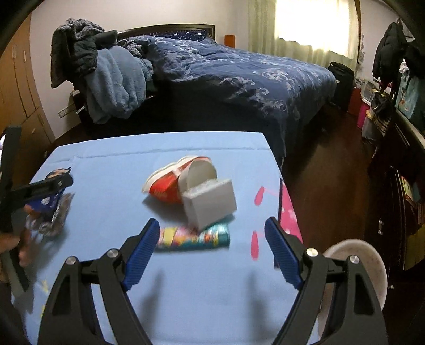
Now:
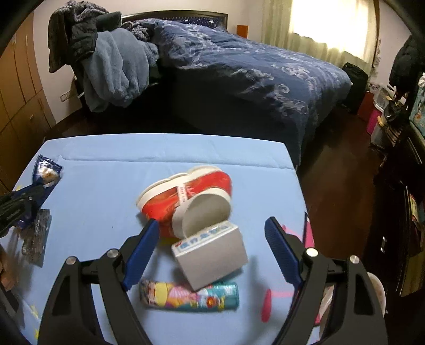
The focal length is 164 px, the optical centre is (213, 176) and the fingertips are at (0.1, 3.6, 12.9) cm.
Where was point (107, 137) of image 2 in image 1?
[116, 139]
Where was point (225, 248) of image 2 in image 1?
[219, 195]
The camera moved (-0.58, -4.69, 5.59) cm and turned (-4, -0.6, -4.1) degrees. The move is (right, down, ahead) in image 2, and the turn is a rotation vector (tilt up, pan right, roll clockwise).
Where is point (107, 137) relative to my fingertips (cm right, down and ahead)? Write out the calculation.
In image 1: (116, 139)
Lens distortion: too large to triangulate
Depth by eye ≈ 24.1 cm
Right of the camera ≈ -18.8 cm
Down from the camera ≈ -6.9 cm
Offset = (right, down, depth) − fingertips = (-18.8, -6.9, 24.1) − (0.1, 3.6, 12.9) = (-18.9, -10.5, 11.2) cm
Is that point where the fingertips would close? no
